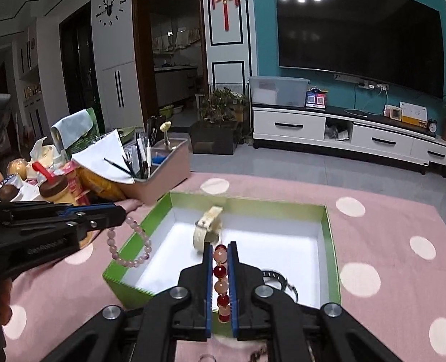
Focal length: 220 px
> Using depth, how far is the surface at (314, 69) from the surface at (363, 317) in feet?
6.3 feet.
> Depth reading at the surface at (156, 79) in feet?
9.1 feet.
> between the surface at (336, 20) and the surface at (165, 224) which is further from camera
The surface at (336, 20).
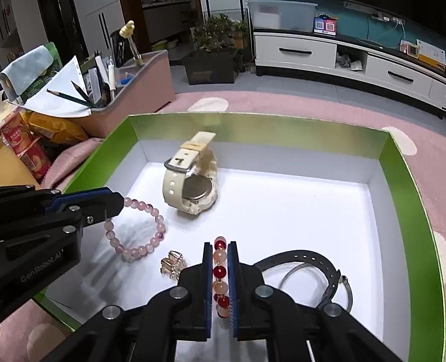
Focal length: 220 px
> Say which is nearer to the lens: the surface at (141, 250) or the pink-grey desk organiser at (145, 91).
The surface at (141, 250).
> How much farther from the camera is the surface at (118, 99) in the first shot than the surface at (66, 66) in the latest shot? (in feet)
7.4 feet.
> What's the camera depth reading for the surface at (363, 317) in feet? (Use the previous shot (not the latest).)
0.7 feet.
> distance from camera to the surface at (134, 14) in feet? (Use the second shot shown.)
5.9 feet.
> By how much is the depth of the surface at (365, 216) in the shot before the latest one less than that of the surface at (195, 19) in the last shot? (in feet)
8.3 feet.
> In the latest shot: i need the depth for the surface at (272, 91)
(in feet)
4.6 feet.
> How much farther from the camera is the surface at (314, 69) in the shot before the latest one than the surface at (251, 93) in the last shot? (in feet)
4.1 feet.
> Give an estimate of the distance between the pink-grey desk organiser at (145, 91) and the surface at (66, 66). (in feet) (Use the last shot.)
0.7 feet.
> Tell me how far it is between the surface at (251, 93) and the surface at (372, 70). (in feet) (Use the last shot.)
4.8 feet.
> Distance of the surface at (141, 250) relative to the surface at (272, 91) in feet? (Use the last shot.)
4.8 feet.
